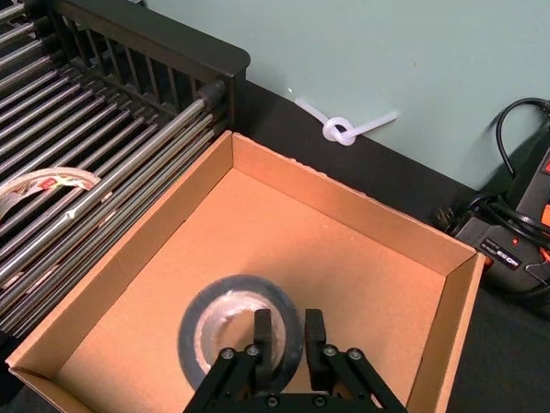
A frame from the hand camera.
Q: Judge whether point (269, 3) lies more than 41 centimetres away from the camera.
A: No.
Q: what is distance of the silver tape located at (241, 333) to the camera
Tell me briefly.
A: 22.8 centimetres, roughly.
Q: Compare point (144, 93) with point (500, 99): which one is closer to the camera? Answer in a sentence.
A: Point (500, 99) is nearer.
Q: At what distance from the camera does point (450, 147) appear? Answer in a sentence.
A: It's 29.8 centimetres away.
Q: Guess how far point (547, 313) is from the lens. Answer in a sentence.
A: That's 24.0 centimetres.
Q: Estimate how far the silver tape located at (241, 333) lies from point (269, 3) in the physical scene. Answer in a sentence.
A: It comes to 26.5 centimetres.
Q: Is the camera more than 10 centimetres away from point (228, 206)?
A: Yes.
